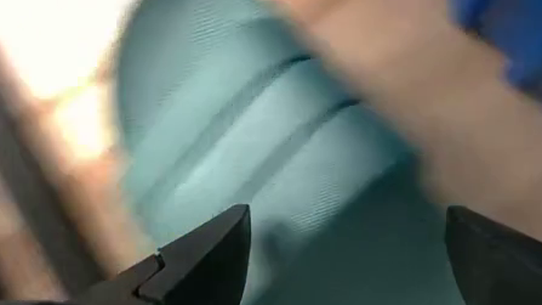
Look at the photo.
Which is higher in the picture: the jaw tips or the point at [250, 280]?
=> The jaw tips are higher in the picture.
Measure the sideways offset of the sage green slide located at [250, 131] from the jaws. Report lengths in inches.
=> It's 1.2 inches left.
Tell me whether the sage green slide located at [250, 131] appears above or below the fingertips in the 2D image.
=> The sage green slide located at [250, 131] appears above the fingertips in the 2D image.
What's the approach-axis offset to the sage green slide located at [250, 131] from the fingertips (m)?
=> 0.018 meters ahead.
